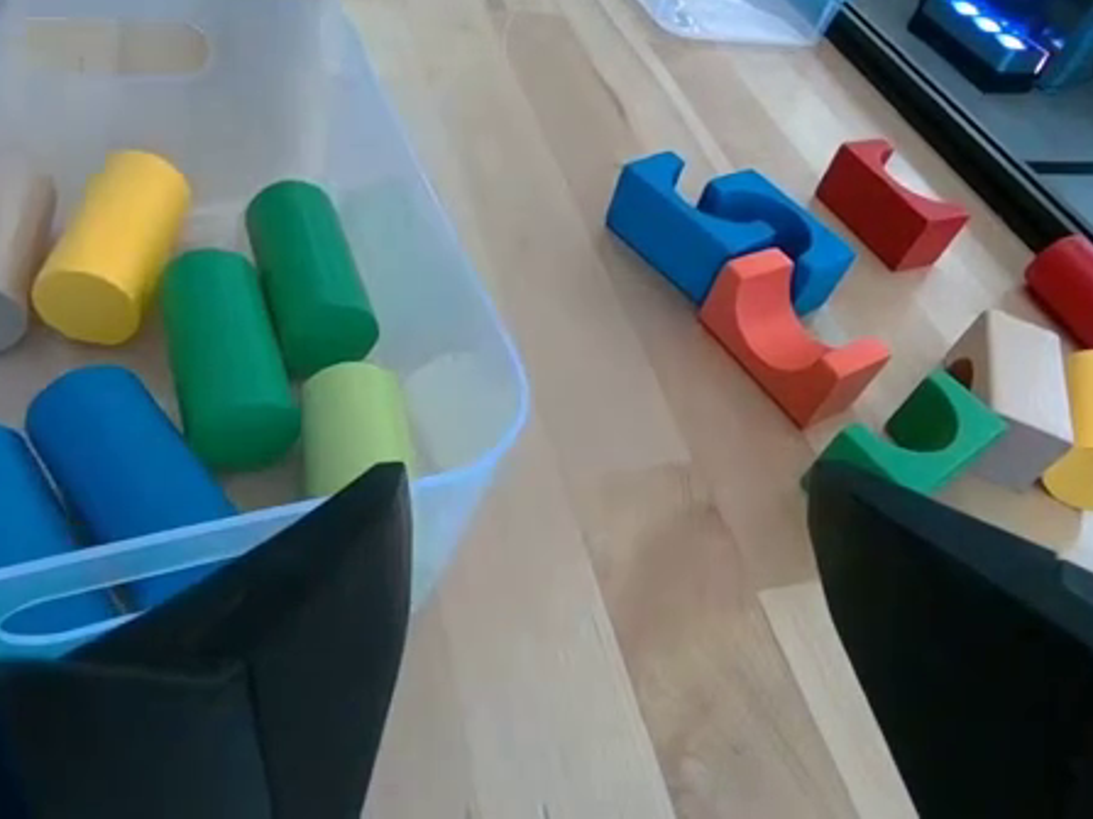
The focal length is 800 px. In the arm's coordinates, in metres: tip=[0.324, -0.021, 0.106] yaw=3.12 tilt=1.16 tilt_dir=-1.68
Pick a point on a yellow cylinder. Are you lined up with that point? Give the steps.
Yellow cylinder: pixel (91, 292)
Where the gripper would land if lowered vertically: (497, 790)
Error right in the image ≈ -0.125 m
Error up in the image ≈ 0.112 m
Image right, in the arm's axes = (cos(yaw), sin(yaw)) = (cos(3.12), sin(3.12)) = (-1.000, 0.022)
Image up, in the arm's axes = (-sin(yaw), cos(yaw)) = (-0.022, -1.000)
Move = error right · image right + error up · image up = -0.125 · (-1.000, 0.022) + 0.112 · (-0.022, -1.000) = (0.123, -0.115) m
New position = tip + move = (0.324, -0.021) + (0.123, -0.115) = (0.447, -0.136) m
Distance to move = √(0.123² + (-0.115)²) = 0.168 m
Lined up (within 0.02 m)? 0.168 ≥ 0.02, so no
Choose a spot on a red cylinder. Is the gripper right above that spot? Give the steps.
Red cylinder: pixel (1086, 294)
Where the gripper would land if lowered vertically: (497, 790)
Error right in the image ≈ 0.253 m
Error up in the image ≈ 0.214 m
Image right, in the arm's axes = (cos(yaw), sin(yaw)) = (cos(3.12), sin(3.12)) = (-1.000, 0.022)
Image up, in the arm's axes = (-sin(yaw), cos(yaw)) = (-0.022, -1.000)
Move = error right · image right + error up · image up = 0.253 · (-1.000, 0.022) + 0.214 · (-0.022, -1.000) = (-0.258, -0.208) m
New position = tip + move = (0.324, -0.021) + (-0.258, -0.208) = (0.066, -0.229) m
Distance to move = √((-0.258)² + (-0.208)²) = 0.331 m
Lined up (within 0.02 m)? 0.331 ≥ 0.02, so no
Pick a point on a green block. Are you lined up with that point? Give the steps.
Green block: pixel (945, 426)
Where the gripper would land if lowered vertically: (497, 790)
Error right in the image ≈ 0.145 m
Error up in the image ≈ 0.115 m
Image right, in the arm's axes = (cos(yaw), sin(yaw)) = (cos(3.12), sin(3.12)) = (-1.000, 0.022)
Image up, in the arm's axes = (-sin(yaw), cos(yaw)) = (-0.022, -1.000)
Move = error right · image right + error up · image up = 0.145 · (-1.000, 0.022) + 0.115 · (-0.022, -1.000) = (-0.148, -0.112) m
New position = tip + move = (0.324, -0.021) + (-0.148, -0.112) = (0.176, -0.133) m
Distance to move = √((-0.148)² + (-0.112)²) = 0.186 m
Lined up (within 0.02 m)? 0.186 ≥ 0.02, so no
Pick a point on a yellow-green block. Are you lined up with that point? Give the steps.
Yellow-green block: pixel (353, 399)
Where the gripper would land if lowered vertically: (497, 790)
Error right in the image ≈ -0.047 m
Error up in the image ≈ 0.084 m
Image right, in the arm's axes = (cos(yaw), sin(yaw)) = (cos(3.12), sin(3.12)) = (-1.000, 0.022)
Image up, in the arm's axes = (-sin(yaw), cos(yaw)) = (-0.022, -1.000)
Move = error right · image right + error up · image up = -0.047 · (-1.000, 0.022) + 0.084 · (-0.022, -1.000) = (0.045, -0.085) m
New position = tip + move = (0.324, -0.021) + (0.045, -0.085) = (0.369, -0.106) m
Distance to move = √(0.045² + (-0.085)²) = 0.096 m
Lined up (within 0.02 m)? 0.096 ≥ 0.02, so no
